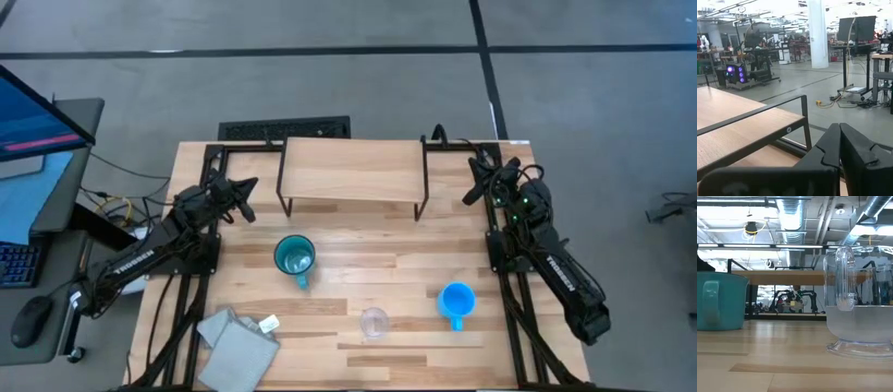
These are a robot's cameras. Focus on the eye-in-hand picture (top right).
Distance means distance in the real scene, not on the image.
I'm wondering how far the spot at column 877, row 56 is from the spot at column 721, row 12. roughly 4.17 metres
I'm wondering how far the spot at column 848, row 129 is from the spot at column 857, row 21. roughly 2.89 metres
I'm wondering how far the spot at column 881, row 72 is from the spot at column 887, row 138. roughly 1.22 metres
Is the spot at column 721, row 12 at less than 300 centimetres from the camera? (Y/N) N
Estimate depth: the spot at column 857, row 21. Around 2.56 metres.
